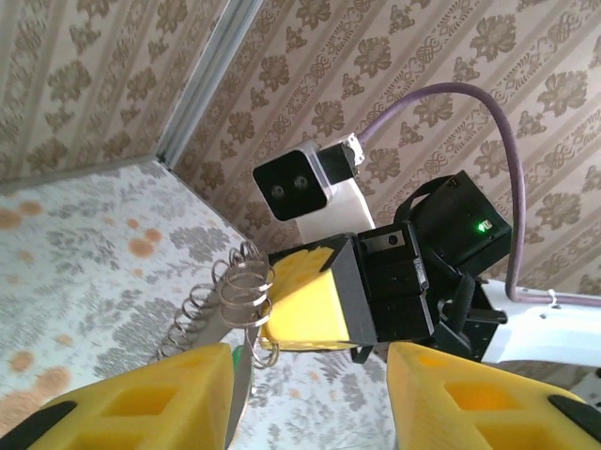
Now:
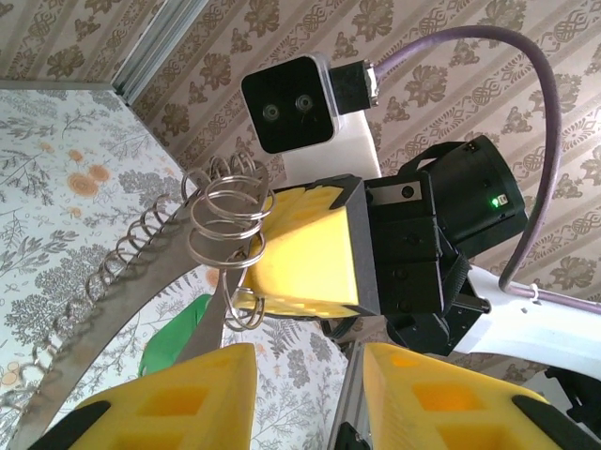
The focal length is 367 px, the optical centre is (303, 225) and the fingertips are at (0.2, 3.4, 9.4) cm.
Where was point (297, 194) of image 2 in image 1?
[302, 256]
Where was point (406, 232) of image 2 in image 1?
[394, 274]
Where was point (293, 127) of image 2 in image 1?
[296, 200]
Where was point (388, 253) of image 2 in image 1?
[382, 292]
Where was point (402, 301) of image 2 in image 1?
[398, 330]
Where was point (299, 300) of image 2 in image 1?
[304, 342]
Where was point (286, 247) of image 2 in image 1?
[289, 306]
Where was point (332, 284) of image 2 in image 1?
[326, 327]
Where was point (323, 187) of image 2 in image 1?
[321, 248]
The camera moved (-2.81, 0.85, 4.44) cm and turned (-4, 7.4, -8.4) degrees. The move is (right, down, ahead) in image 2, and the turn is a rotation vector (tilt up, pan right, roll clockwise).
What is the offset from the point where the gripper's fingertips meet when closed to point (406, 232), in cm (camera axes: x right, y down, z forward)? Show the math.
In image 1: (394, 274)
Lens distortion: small
With the camera's turn undone = (394, 274) rotated by (4, -7.4, 8.4) degrees = (339, 256)
Parallax in x = 339 - 406 = -67 px
Pixels from centre = 339 - 303 = 36 px
Depth = (focal length · move right - pixels from centre · move ahead) / parallax = (367 · (-2.81) - 36 · 4.44) / (-67) = (-1031.27 - 159.84) / (-67) = -1191.11 / (-67) = 17.8 cm
Right of the camera = (x - centre x) · depth / focal length = (406 - 303) · 17.8 / 367 = 5.0 cm
Down from the camera = (y - centre y) · depth / focal length = (232 - 225) · 17.8 / 367 = 0.3 cm
From the fingertips = (right, down, depth) - fingertips = (5.0, 0.3, 17.8) - (0.2, 3.4, 9.4) = (4.8, -3.1, 8.4) cm
Would the fingertips close on that exact spot? no
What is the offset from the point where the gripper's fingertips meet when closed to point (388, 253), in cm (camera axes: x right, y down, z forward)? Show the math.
In image 1: (382, 292)
Lens distortion: small
With the camera's turn undone = (382, 292) rotated by (4, -7.4, 8.4) degrees = (325, 272)
Parallax in x = 325 - 388 = -63 px
Pixels from centre = 325 - 303 = 22 px
Depth = (focal length · move right - pixels from centre · move ahead) / parallax = (367 · (-2.81) - 22 · 4.44) / (-63) = (-1031.27 - 97.68) / (-63) = -1128.95 / (-63) = 17.9 cm
Right of the camera = (x - centre x) · depth / focal length = (388 - 303) · 17.9 / 367 = 4.1 cm
Down from the camera = (y - centre y) · depth / focal length = (253 - 225) · 17.9 / 367 = 1.4 cm
From the fingertips = (right, down, depth) - fingertips = (4.1, 1.4, 17.9) - (0.2, 3.4, 9.4) = (3.9, -2.0, 8.5) cm
Would the fingertips close on that exact spot? no
